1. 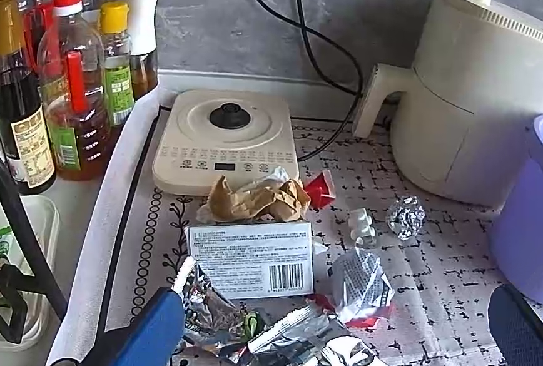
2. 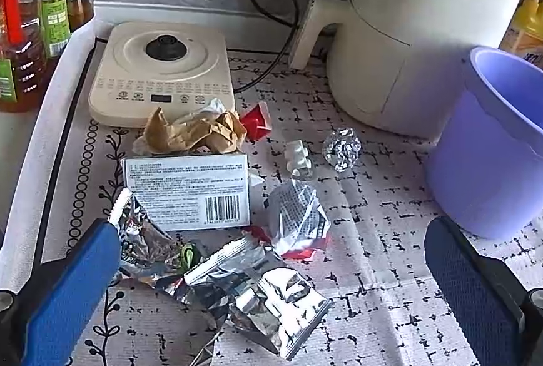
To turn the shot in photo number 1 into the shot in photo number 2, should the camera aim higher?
no
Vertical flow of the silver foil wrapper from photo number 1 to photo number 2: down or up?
up
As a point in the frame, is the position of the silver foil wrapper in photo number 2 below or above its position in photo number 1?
above
